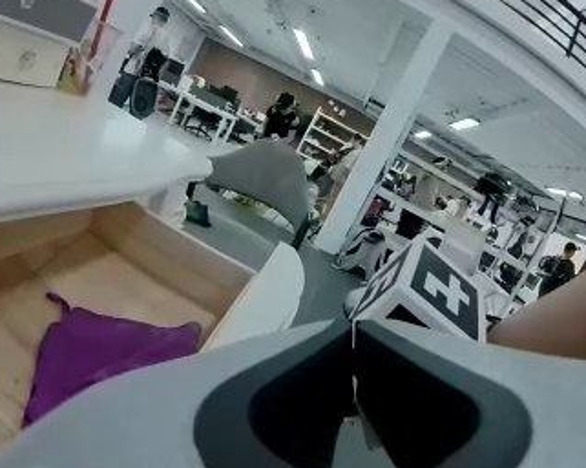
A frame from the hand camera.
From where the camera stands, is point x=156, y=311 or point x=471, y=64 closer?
point x=156, y=311
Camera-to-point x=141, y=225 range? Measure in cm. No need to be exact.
37
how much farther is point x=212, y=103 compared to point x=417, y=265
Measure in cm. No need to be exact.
464
